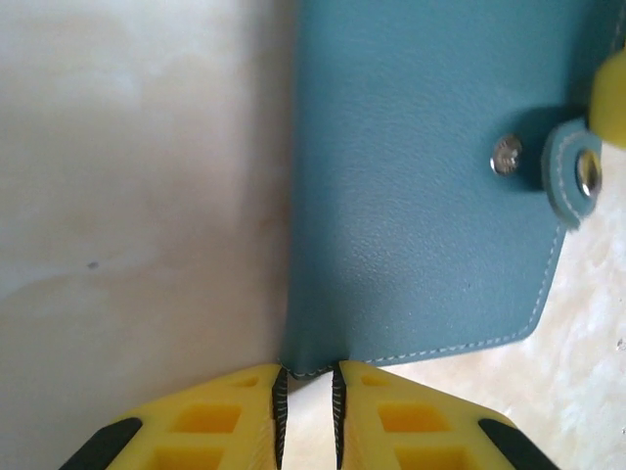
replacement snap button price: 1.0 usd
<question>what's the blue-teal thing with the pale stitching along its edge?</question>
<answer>it looks like a leather-style case or cover, maybe a wallet or notebook, with a snap strap.</answer>
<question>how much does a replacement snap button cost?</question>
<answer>a replacement snap button costs 1.0 usd.</answer>
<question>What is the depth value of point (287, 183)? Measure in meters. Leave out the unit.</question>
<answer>0.084</answer>
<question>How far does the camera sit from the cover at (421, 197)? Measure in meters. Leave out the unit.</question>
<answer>0.094</answer>
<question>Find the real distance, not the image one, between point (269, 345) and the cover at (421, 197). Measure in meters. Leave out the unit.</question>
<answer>0.051</answer>
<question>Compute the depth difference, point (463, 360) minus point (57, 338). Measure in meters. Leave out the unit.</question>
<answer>0.053</answer>
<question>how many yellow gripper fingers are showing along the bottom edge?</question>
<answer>two fingers</answer>
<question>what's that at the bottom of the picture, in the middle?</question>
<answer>it's a pair of yellow gripper fingers with black ridged tips.</answer>
